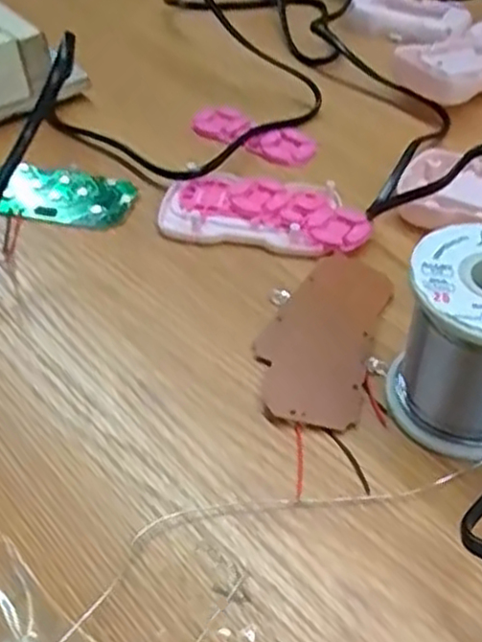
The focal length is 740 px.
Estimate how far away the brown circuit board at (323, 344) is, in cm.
32.0
